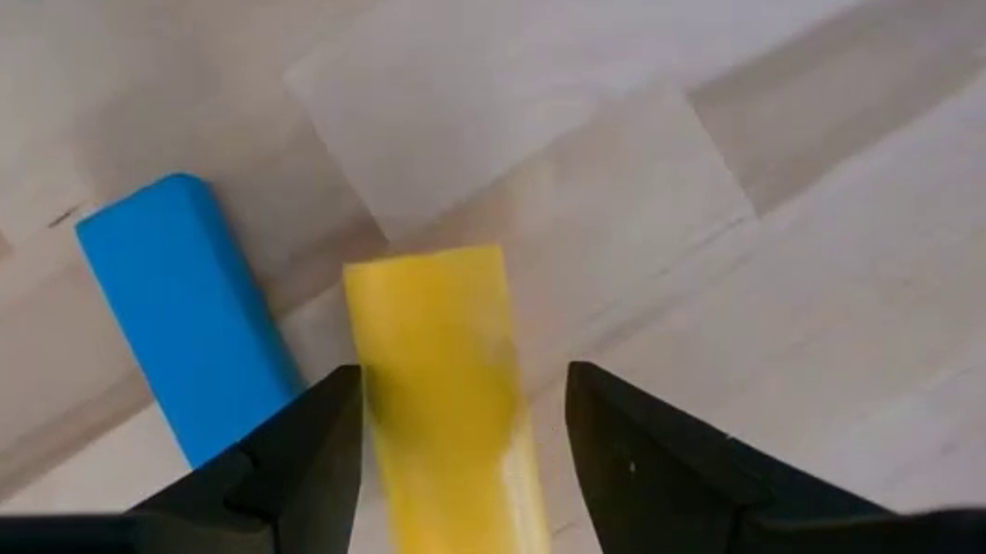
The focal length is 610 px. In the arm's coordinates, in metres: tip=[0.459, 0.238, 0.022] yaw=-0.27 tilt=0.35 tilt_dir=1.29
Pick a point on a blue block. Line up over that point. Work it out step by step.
Blue block: pixel (159, 244)
Going straight down, the gripper lands at: (473, 387)
Offset right in the picture ≈ -0.058 m
Offset up in the picture ≈ 0.025 m
Picture right, in the arm's axes = (cos(yaw), sin(yaw)) = (cos(-0.27), sin(-0.27)) = (0.964, -0.267)
Picture up, in the arm's axes = (-sin(yaw), cos(yaw)) = (0.267, 0.964)
Move = offset right × picture right + offset up × picture up = -0.058 × (0.964, -0.267) + 0.025 × (0.267, 0.964) = (-0.049, 0.040) m
New position = tip + move = (0.459, 0.238) + (-0.049, 0.040) = (0.410, 0.278) m
Length of the move = √((-0.049)² + 0.040²) = 0.063 m
Already lined up (within 0.02 m)? 0.063 ≥ 0.02, so no
